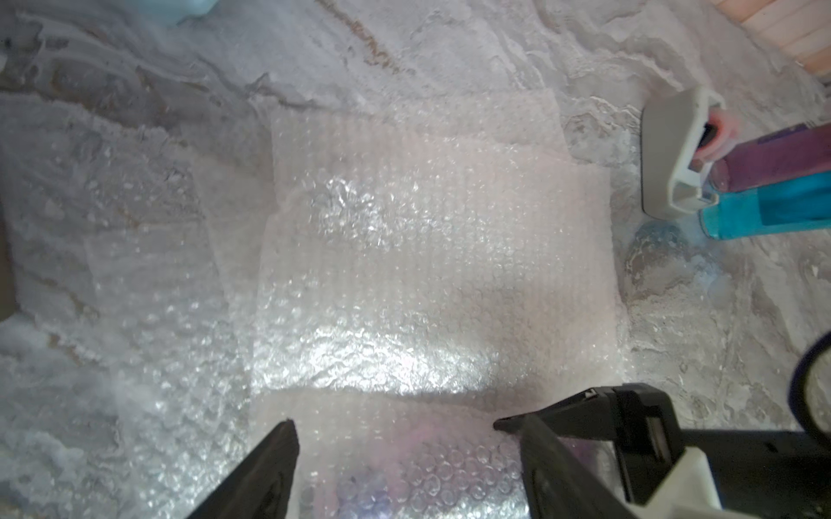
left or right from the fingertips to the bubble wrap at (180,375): Left.
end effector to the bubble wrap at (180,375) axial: 6.0 centimetres.
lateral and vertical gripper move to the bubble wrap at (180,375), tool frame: Left: 13.1 centimetres, then down: 4.0 centimetres.
